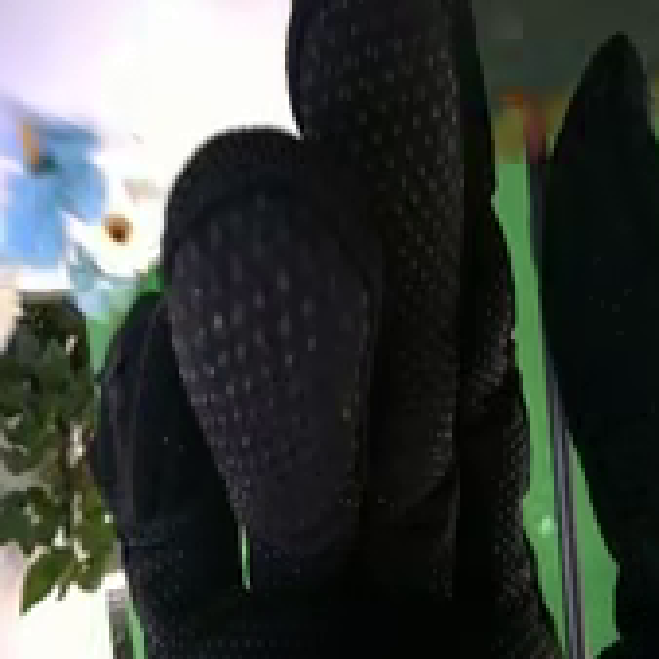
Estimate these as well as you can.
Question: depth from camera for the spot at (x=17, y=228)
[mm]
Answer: 192 mm

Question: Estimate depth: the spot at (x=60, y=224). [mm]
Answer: 190 mm

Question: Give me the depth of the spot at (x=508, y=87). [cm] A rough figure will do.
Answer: 26 cm

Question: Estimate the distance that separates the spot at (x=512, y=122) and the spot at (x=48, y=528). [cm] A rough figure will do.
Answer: 310 cm

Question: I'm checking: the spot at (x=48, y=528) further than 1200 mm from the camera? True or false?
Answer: true

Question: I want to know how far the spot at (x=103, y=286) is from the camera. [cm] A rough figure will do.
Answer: 31 cm

